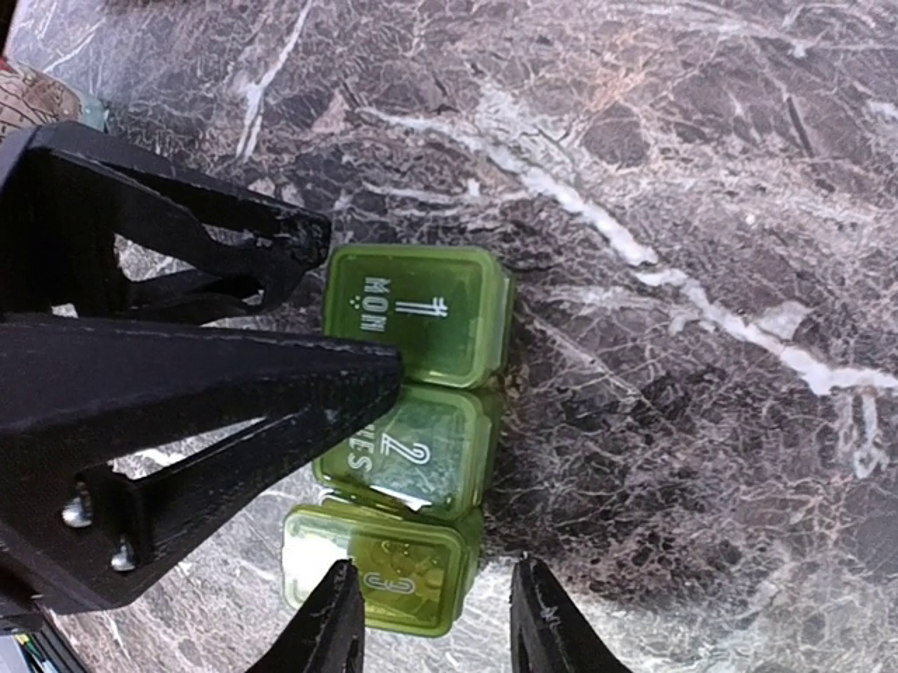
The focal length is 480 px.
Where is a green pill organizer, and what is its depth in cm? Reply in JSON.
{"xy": [435, 302], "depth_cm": 9.7}
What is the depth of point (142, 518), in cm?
7.7
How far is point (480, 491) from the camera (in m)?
0.099
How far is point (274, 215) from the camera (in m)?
0.108
